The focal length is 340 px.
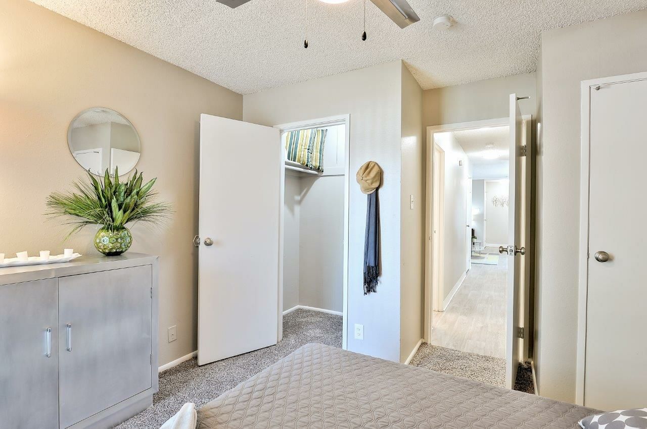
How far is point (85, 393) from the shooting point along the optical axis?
1769mm

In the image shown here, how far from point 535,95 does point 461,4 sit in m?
1.29

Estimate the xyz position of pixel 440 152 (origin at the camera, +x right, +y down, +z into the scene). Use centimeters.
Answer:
(143, -77, 419)

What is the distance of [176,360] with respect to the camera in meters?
2.74

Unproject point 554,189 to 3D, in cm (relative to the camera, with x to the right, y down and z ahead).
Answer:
(143, -16, 211)

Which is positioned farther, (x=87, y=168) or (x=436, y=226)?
(x=436, y=226)

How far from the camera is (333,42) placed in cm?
236

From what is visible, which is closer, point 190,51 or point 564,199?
point 564,199

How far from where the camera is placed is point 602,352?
193 cm

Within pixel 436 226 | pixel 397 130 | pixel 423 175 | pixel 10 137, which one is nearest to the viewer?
pixel 10 137

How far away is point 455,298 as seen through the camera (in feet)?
16.5

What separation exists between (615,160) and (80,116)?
10.4 feet

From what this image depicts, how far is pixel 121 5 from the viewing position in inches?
76.2

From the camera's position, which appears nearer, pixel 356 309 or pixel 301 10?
pixel 301 10

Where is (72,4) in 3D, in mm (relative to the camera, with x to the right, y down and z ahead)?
(-1423, -1191, 1937)

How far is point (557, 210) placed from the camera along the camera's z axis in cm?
210

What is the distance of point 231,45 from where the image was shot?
2.39 m

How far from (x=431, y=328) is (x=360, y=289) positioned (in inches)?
40.5

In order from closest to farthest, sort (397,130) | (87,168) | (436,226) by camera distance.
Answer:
1. (87,168)
2. (397,130)
3. (436,226)

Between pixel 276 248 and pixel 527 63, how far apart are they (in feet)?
8.45

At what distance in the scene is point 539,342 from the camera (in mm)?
2213

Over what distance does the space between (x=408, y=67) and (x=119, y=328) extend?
273 centimetres

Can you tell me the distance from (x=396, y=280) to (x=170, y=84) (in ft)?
7.70
